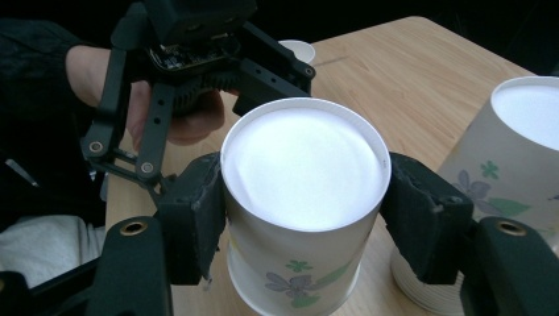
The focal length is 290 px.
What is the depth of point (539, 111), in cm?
12.2
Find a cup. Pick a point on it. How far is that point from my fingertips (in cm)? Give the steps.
Where the fingertips would meet: pixel (301, 174), depth ≈ 11.2 cm
Cup: pixel (305, 158), depth ≈ 9.0 cm
Forward = object depth − fingertip depth = 9.0 − 11.2 = -2.2 cm
Right of the fingertips ≈ -0.1 cm
Down from the fingertips ≈ -0.6 cm
Total distance = √(forward² + right² + down²) = √((-2.2)² + (-0.1)² + (-0.6)²) = 2.3 cm
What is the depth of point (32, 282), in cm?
23.7
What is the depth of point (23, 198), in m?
0.286
